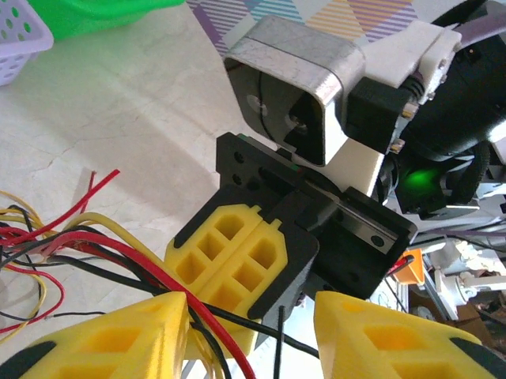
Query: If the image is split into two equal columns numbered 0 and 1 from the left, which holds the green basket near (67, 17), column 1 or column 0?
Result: column 0
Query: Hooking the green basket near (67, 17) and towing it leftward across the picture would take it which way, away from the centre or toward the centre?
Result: away from the centre
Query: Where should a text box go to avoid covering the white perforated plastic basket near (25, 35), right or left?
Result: right
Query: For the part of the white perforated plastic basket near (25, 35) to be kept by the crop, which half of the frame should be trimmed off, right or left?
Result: right
